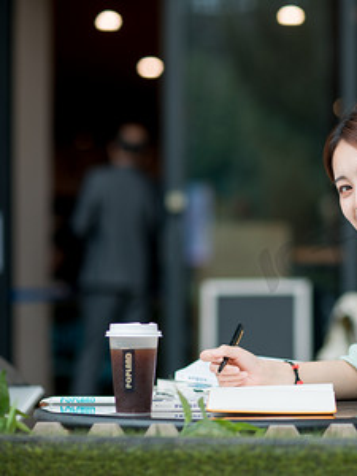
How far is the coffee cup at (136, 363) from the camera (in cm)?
262.6
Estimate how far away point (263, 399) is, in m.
2.542
